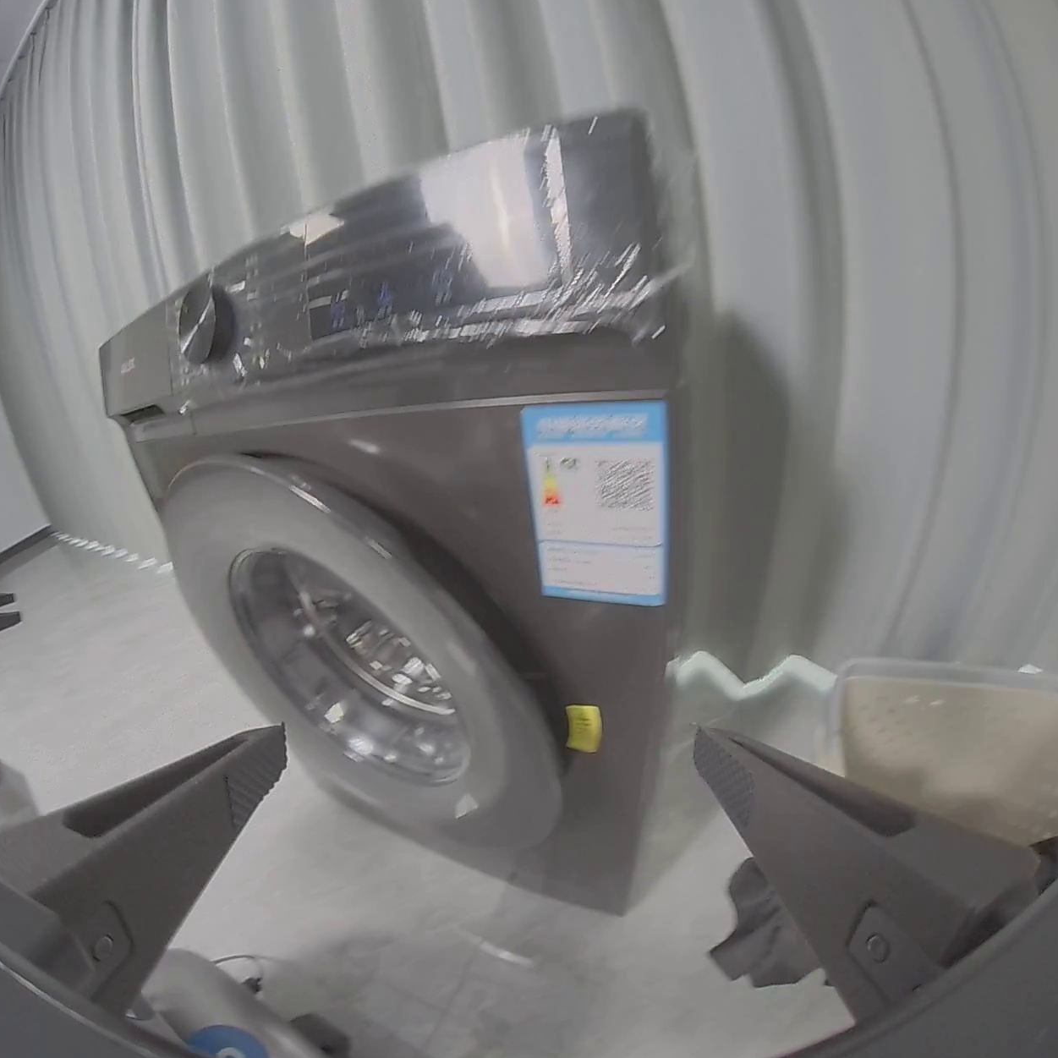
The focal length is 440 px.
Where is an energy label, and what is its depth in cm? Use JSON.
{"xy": [594, 459], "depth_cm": 20.3}
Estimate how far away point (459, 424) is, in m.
0.225
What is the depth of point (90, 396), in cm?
143.6
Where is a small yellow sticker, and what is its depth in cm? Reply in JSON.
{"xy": [583, 716], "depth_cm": 28.7}
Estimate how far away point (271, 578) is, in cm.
46.7
